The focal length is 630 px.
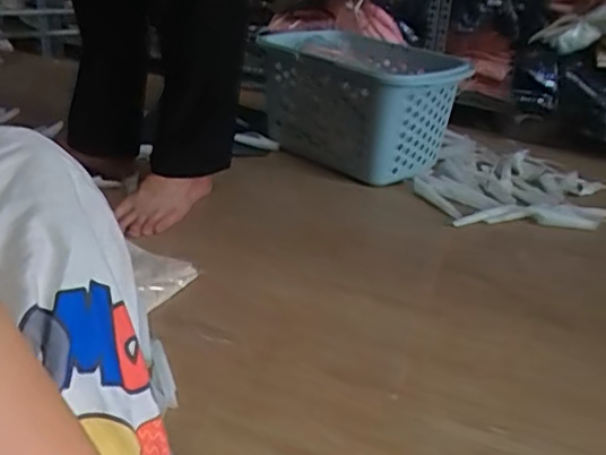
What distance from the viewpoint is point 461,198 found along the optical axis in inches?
50.55

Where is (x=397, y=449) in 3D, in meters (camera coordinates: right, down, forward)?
(0.100, 0.235, 0.667)

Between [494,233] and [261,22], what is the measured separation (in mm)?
1086

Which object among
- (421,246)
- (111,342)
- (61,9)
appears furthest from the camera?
(61,9)

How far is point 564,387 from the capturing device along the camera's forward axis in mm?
772

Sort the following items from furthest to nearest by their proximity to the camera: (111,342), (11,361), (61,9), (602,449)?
(61,9)
(602,449)
(111,342)
(11,361)

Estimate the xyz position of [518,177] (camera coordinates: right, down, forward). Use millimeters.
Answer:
(464, -108, 1360)

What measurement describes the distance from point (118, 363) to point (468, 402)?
1.483ft

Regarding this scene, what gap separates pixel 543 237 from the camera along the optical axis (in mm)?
1153

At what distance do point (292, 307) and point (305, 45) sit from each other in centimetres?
67.4

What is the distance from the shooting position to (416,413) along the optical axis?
2.351ft

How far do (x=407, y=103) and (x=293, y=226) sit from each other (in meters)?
0.324

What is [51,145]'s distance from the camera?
500 millimetres

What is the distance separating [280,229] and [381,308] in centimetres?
32.4

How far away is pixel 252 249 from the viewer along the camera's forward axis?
1065 mm

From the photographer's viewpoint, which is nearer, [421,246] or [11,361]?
[11,361]

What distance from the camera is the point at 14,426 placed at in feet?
0.746

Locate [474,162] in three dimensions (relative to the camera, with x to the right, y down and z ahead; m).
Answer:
(0.384, -0.146, 1.414)

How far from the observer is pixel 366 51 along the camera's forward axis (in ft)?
4.720

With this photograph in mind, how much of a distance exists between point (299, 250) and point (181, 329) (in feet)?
1.082

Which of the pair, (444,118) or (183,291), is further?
(444,118)

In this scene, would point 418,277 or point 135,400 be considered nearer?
point 135,400

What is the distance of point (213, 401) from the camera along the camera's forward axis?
0.707 metres
